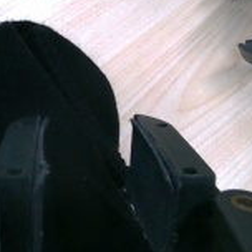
(1) The spot at pixel (88, 50) — depth, in centimetres?
Solution: 15.7 centimetres
(2) How far does the spot at pixel (173, 214) sit from the spot at pixel (117, 58), in centimetres?
Solution: 10.1 centimetres
(3) Looking at this photo, what's the depth of the spot at pixel (15, 101), in centimetres?
Solution: 9.7 centimetres
(4) What's the 3D distance the spot at pixel (156, 166) to the spot at pixel (88, 50), in centimetres?
Solution: 8.9 centimetres
